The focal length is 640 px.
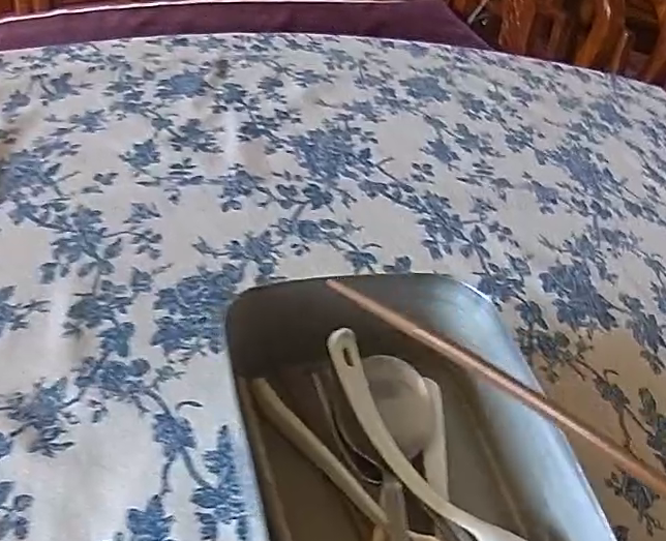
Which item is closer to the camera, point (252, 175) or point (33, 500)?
point (33, 500)

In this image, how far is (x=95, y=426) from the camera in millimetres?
267

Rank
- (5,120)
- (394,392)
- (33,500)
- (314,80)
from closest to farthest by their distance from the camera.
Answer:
(33,500)
(394,392)
(5,120)
(314,80)

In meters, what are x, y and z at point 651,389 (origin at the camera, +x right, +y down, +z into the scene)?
(0.187, 0.060, 0.335)

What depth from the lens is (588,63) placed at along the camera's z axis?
35.23 inches

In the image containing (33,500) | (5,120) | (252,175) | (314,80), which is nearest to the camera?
(33,500)

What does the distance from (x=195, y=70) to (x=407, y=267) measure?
33.5 centimetres

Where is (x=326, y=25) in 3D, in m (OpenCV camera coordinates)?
(-0.006, -0.457, 1.116)

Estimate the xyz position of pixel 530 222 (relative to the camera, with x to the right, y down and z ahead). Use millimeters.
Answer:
(142, -39, 450)

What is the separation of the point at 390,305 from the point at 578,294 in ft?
0.542

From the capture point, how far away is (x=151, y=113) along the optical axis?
1.683 ft

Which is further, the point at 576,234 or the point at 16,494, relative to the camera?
the point at 576,234

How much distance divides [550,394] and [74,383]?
24.3 cm

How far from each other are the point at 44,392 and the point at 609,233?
1.333ft

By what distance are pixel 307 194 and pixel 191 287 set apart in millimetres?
117

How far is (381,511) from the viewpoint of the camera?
23.4 cm

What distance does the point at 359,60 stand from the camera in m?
0.662

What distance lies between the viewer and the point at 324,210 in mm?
422

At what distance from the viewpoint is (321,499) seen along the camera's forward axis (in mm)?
252

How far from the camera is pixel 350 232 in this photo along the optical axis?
40.5 centimetres

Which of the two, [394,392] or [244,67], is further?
[244,67]

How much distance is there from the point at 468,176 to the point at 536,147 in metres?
0.114

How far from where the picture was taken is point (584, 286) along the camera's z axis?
0.401 meters
